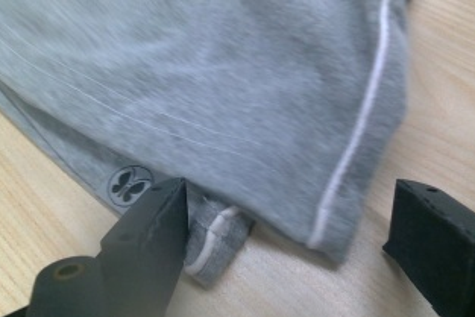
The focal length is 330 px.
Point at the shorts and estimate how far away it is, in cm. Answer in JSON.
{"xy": [243, 114], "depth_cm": 11.2}
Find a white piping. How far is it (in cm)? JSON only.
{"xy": [352, 143], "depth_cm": 10.0}
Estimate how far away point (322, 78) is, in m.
0.12
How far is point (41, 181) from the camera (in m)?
0.12
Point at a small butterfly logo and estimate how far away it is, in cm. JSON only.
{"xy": [128, 184], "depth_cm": 10.0}
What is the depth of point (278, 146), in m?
0.10
